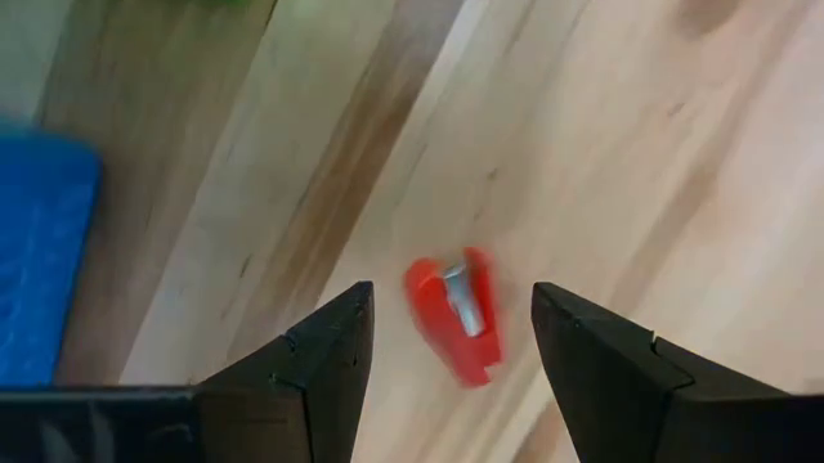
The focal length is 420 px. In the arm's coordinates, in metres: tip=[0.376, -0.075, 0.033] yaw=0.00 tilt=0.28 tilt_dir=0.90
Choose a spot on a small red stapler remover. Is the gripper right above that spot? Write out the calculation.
Small red stapler remover: pixel (449, 315)
Where the gripper would land: (444, 297)
Offset right in the image ≈ 0.002 m
Offset up in the image ≈ -0.005 m
Image right, in the arm's axes = (cos(yaw), sin(yaw)) = (cos(0.00), sin(0.00)) = (1.000, 0.000)
Image up, in the arm's axes = (-sin(yaw), cos(yaw)) = (0.000, 1.000)
Move = offset right × image right + offset up × image up = 0.002 × (1.000, 0.000) + (-0.005) × (0.000, 1.000) = (0.002, -0.005) m
New position = tip + move = (0.376, -0.075) + (0.002, -0.005) = (0.378, -0.080) m
Distance to move = √(0.002² + (-0.005)²) = 0.005 m
Lined up (within 0.02 m)? 0.005 < 0.02, so yes
